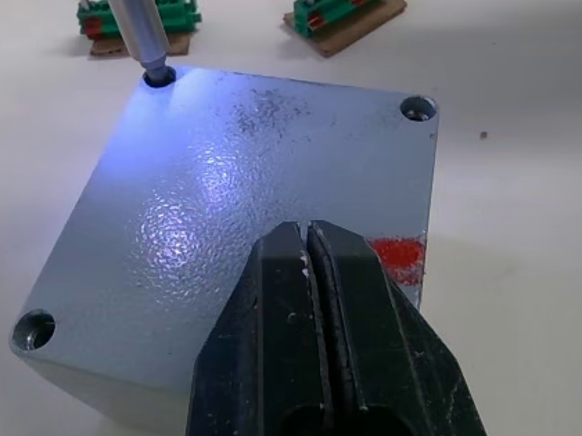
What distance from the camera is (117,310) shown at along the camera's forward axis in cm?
10.1

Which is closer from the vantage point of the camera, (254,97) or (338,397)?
(338,397)

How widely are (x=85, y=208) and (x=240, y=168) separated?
3.5 cm

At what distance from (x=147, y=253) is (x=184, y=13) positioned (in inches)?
5.53

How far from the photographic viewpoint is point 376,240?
10.8 cm

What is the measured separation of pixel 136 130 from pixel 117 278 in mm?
39

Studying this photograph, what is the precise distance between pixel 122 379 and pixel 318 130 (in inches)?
2.64

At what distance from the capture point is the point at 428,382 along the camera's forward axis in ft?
0.212

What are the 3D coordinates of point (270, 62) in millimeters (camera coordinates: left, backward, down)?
(8, -217, -62)

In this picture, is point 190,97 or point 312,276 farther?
point 190,97

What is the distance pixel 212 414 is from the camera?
0.199 feet

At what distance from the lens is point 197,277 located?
0.105 m

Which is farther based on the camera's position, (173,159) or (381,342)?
(173,159)

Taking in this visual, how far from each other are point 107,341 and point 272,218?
0.130 ft

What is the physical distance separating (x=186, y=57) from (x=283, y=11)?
48mm

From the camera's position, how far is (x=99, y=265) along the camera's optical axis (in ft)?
0.351

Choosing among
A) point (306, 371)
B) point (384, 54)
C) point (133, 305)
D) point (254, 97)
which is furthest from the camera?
point (384, 54)

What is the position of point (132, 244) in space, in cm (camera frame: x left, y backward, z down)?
(3.2, -10.9, 0.5)

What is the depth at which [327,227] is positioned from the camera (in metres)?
0.099

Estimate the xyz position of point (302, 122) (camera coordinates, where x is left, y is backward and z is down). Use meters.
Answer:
(-0.002, -0.126, -0.022)

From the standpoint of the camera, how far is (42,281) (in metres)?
0.106

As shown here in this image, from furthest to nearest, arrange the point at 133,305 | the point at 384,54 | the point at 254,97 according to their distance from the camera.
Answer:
1. the point at 384,54
2. the point at 254,97
3. the point at 133,305

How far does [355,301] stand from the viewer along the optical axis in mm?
72
